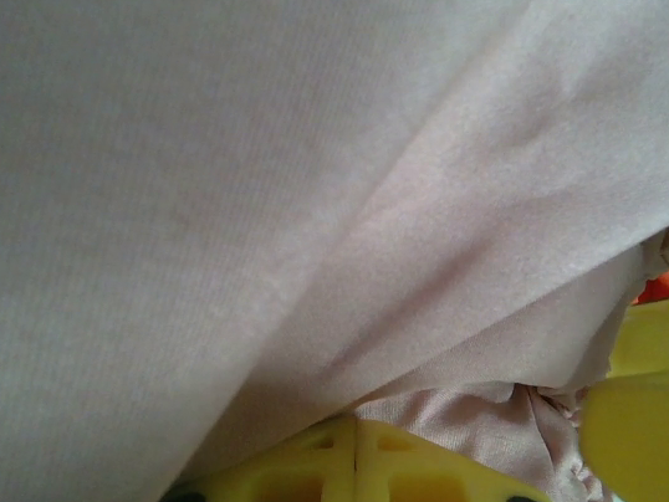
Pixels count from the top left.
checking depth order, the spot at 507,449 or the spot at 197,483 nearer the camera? spot at 197,483
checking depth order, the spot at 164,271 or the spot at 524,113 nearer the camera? spot at 164,271
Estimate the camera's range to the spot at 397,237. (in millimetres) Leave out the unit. 74
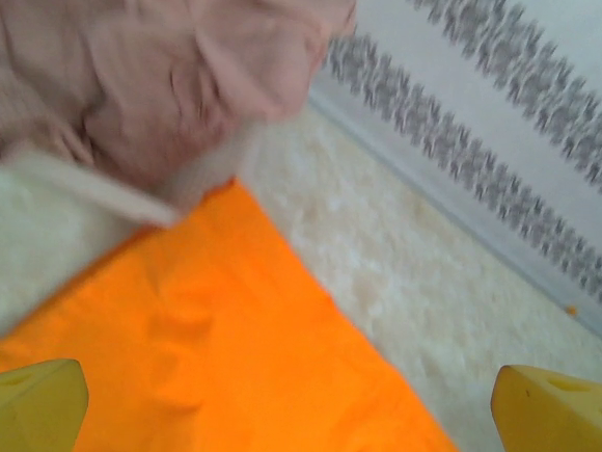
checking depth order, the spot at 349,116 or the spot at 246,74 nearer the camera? spot at 246,74
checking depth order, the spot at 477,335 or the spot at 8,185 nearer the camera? spot at 8,185
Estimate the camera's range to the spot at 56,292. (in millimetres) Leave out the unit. 300
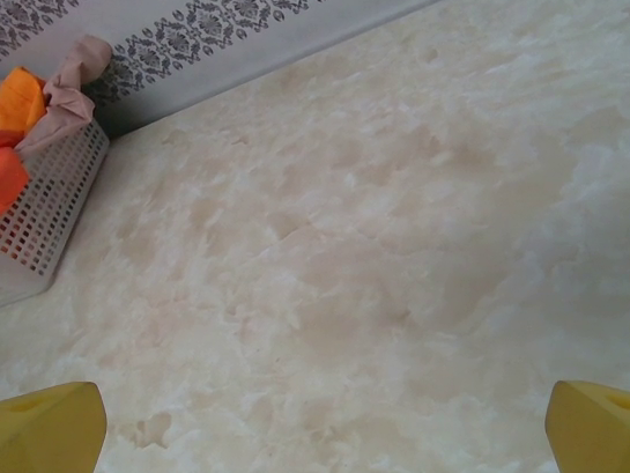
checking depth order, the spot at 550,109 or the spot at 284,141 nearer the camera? spot at 550,109
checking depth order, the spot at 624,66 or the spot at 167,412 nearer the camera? spot at 624,66
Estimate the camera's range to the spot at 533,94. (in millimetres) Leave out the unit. 332
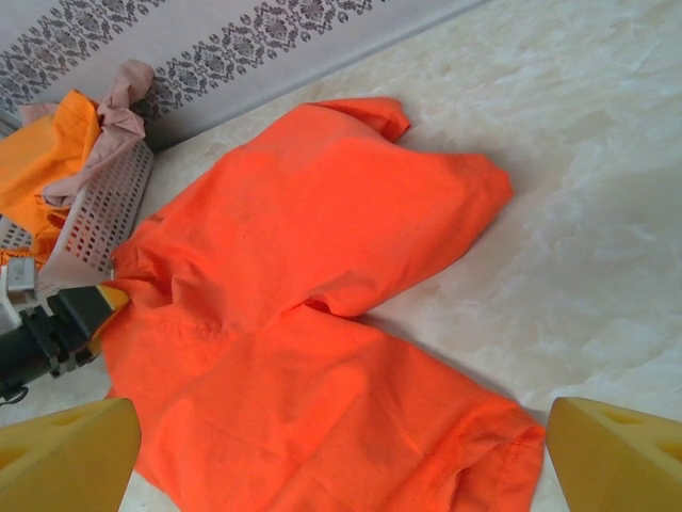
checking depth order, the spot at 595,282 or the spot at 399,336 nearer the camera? spot at 595,282
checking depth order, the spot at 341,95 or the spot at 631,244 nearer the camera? spot at 631,244
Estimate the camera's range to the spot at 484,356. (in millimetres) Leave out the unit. 291
